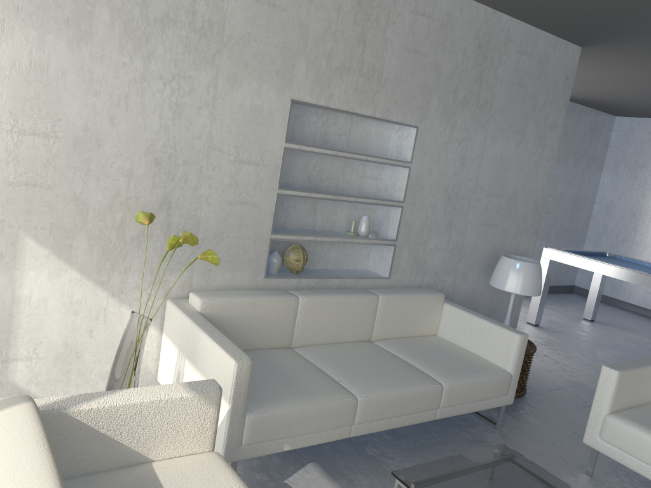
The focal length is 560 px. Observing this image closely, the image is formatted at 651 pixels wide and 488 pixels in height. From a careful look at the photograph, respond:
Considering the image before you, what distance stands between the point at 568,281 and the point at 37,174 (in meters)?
7.27

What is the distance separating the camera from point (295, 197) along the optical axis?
3.38 metres

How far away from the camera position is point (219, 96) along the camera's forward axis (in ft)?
9.03

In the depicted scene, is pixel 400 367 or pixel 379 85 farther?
pixel 379 85

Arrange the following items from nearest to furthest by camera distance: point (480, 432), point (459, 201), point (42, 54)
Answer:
point (42, 54) < point (480, 432) < point (459, 201)

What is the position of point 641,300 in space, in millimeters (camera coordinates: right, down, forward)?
(4082, 734, 7276)

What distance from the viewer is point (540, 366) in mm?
4603

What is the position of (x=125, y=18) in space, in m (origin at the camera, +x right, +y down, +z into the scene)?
(-0.86, -0.97, 2.44)

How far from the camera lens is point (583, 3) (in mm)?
3240

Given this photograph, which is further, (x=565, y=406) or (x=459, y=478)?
(x=565, y=406)

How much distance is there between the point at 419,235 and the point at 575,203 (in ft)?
15.5

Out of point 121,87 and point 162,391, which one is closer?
point 162,391

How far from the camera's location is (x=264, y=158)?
297cm

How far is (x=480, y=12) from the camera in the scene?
3.59m

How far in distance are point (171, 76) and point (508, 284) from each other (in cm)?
248

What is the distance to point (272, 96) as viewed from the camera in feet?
9.55

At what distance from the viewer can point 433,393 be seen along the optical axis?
2.87 m

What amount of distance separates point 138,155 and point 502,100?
2.52 m

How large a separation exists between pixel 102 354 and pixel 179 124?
116 centimetres

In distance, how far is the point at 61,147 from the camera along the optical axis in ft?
7.92

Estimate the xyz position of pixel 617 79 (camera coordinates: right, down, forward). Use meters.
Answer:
(2.70, -1.52, 5.21)

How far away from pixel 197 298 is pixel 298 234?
28.9 inches

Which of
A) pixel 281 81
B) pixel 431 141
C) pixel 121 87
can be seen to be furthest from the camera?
pixel 431 141
